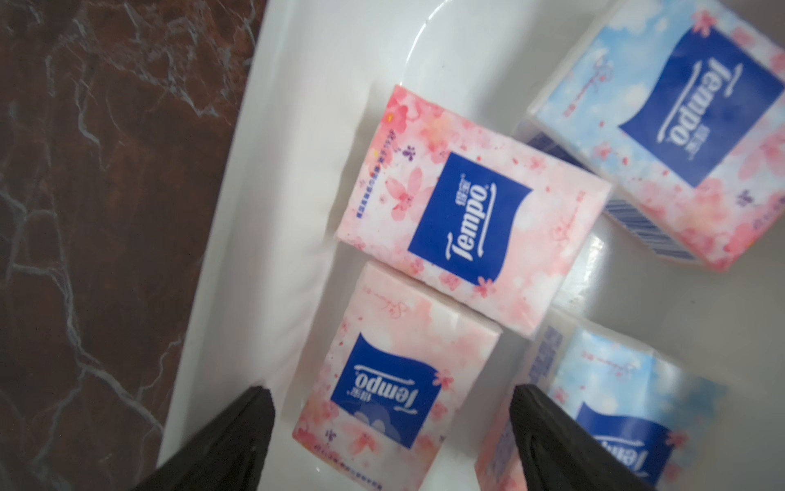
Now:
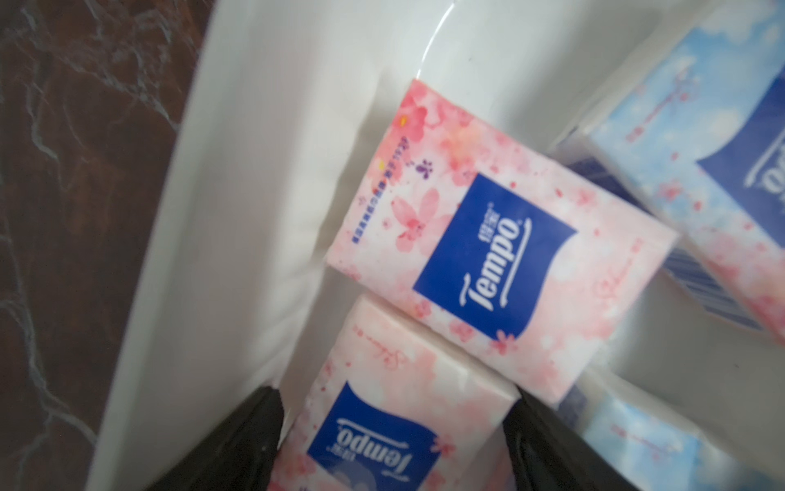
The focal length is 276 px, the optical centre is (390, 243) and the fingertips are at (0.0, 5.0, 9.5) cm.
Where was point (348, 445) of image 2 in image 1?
[364, 387]
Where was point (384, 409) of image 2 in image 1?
[392, 352]
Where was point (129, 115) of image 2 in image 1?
[160, 104]
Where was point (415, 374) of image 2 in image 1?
[415, 320]
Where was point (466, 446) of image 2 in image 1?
[462, 378]
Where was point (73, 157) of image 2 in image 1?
[112, 141]
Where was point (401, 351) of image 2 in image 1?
[402, 302]
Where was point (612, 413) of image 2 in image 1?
[582, 342]
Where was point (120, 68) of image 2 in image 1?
[154, 65]
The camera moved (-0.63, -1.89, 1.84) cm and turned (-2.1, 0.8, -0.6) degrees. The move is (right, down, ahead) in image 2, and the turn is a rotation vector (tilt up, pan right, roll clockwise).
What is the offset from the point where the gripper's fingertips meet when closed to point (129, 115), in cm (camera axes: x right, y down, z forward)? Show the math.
Same point in image 1: (160, 104)
Lens distortion: small, but non-square pixels can throw off triangulation
Depth ≈ 11.1 cm
Right of the camera ≈ -10.6 cm
Down from the camera ≈ -4.9 cm
Offset = (right, down, depth) − fingertips = (-10.6, -4.9, 11.1) − (0.0, 5.0, 9.5) = (-10.6, -9.9, 1.6) cm
Between the fingers? no
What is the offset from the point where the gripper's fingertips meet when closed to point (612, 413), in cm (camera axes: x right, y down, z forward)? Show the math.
Same point in image 1: (582, 342)
Lens distortion: small
Without the rotation = (582, 342) rotated by (2.1, -0.8, 0.6) degrees = (573, 332)
Shift in y = 332 − 413 = -81 px
Pixels from centre = 332 − 243 = 89 px
Depth = (focal length × move down − pixels from centre × move ahead) / shift = (276 × (-1.89) − 89 × 1.84) / (-81) = (-521.64 − 163.76) / (-81) = -685.4 / (-81) = 8.5 cm
Right of the camera ≈ 6.8 cm
Down from the camera ≈ 4.9 cm
Offset = (right, down, depth) − fingertips = (6.8, 4.9, 8.5) − (0.0, 5.0, 9.5) = (6.8, -0.1, -1.0) cm
Between the fingers? no
